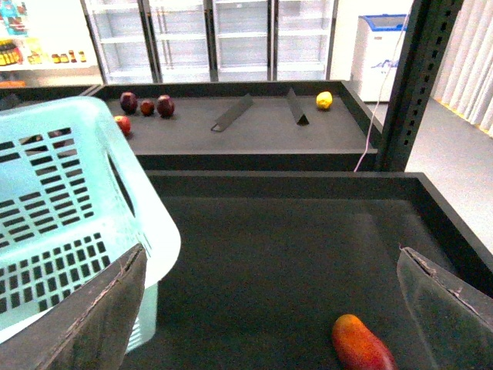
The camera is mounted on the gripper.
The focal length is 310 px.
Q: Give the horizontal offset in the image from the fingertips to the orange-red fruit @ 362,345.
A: Right: 0.156m.
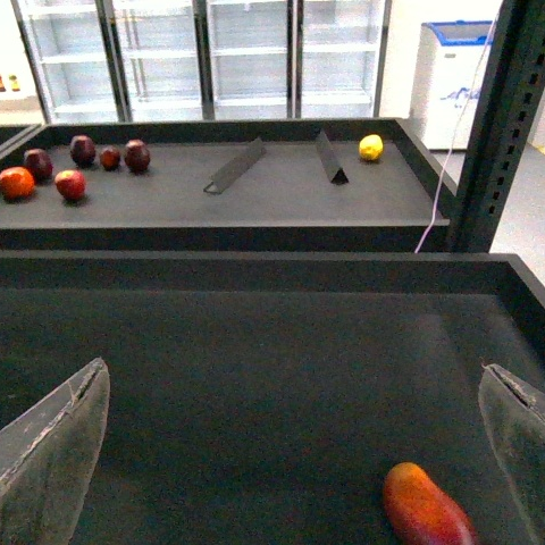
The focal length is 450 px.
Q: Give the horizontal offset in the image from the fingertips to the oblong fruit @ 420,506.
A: Right: 0.151m.
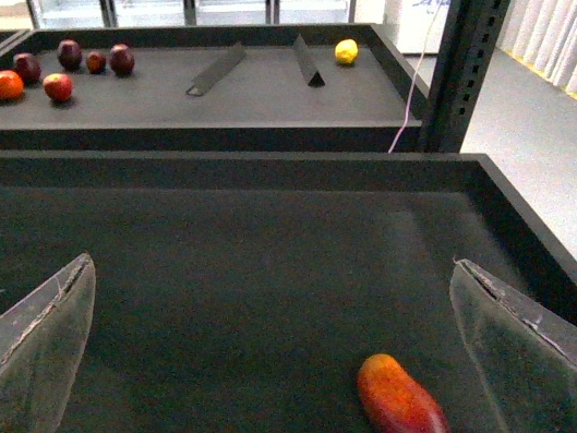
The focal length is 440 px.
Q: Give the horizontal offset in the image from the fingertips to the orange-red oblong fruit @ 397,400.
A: Right: 0.153m.
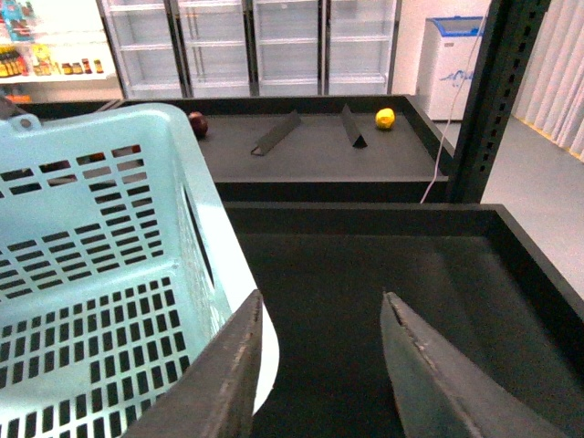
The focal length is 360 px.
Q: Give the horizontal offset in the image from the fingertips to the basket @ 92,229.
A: Left: 0.209m.
